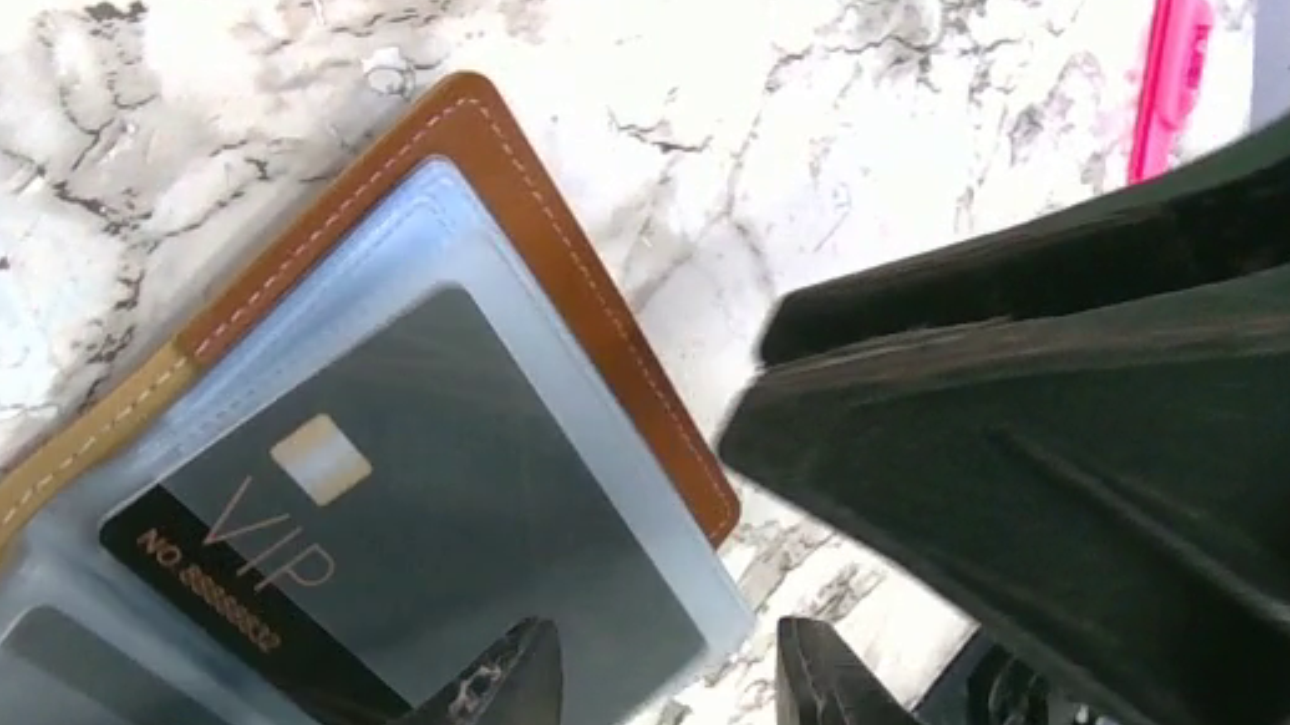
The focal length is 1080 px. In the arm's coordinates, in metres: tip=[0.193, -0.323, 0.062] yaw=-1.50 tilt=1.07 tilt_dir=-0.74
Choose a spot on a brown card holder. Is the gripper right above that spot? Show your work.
Brown card holder: pixel (461, 130)
Where the gripper would land: (511, 599)
Gap right in the image ≈ 0.002 m
Gap up in the image ≈ 0.071 m
Image right, in the arm's axes = (cos(yaw), sin(yaw)) = (cos(-1.50), sin(-1.50)) = (0.071, -0.997)
Image up, in the arm's axes = (-sin(yaw), cos(yaw)) = (0.997, 0.071)
Move = gap right × image right + gap up × image up = 0.002 × (0.071, -0.997) + 0.071 × (0.997, 0.071) = (0.071, 0.003) m
Goal = tip + move = (0.193, -0.323) + (0.071, 0.003) = (0.264, -0.320) m
Length of the move = √(0.071² + 0.003²) = 0.071 m
Lined up (within 0.02 m)? 0.071 ≥ 0.02, so no
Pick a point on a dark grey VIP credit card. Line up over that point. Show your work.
Dark grey VIP credit card: pixel (394, 519)
Where the gripper would land: (511, 599)
Gap right in the image ≈ -0.018 m
Gap up in the image ≈ 0.016 m
Image right, in the arm's axes = (cos(yaw), sin(yaw)) = (cos(-1.50), sin(-1.50)) = (0.071, -0.997)
Image up, in the arm's axes = (-sin(yaw), cos(yaw)) = (0.997, 0.071)
Move = gap right × image right + gap up × image up = -0.018 × (0.071, -0.997) + 0.016 × (0.997, 0.071) = (0.015, 0.019) m
Goal = tip + move = (0.193, -0.323) + (0.015, 0.019) = (0.208, -0.304) m
Length of the move = √(0.015² + 0.019²) = 0.024 m
Lined up before the move (within 0.02 m)? 0.024 ≥ 0.02, so no
